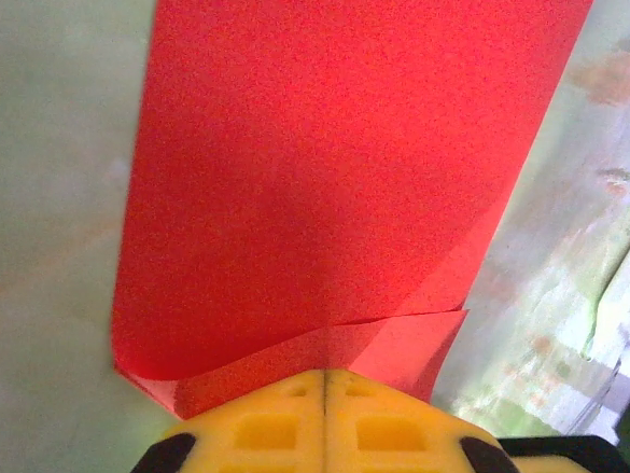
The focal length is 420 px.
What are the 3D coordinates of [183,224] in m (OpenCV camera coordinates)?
(-0.018, -0.002, 0.058)

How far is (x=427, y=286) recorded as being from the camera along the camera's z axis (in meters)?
0.110

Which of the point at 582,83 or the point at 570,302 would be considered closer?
the point at 582,83

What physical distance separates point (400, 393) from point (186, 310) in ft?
0.137

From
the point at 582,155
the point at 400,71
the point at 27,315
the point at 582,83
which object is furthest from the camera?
the point at 582,155

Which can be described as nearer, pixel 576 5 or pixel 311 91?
pixel 311 91

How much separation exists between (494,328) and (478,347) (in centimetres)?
1.1

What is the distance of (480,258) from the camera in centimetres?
12.6

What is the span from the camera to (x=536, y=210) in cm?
14.7

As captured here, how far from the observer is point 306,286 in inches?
3.11

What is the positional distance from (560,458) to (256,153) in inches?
4.43

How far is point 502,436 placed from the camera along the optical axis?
0.798 feet

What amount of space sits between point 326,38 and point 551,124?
99 millimetres

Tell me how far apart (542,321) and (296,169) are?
0.190m

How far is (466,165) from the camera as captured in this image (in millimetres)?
101

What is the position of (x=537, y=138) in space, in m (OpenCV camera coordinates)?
(0.067, -0.029, 0.125)

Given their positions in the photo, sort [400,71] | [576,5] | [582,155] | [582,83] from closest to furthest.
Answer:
[400,71], [576,5], [582,83], [582,155]

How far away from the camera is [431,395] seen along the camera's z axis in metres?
0.144

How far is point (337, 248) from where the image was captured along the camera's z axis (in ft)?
0.265

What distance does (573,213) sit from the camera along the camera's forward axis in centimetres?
17.7

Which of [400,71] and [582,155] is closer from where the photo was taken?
[400,71]

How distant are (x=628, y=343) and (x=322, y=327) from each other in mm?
661

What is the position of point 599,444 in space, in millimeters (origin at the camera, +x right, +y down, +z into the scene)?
(76, 56, 112)
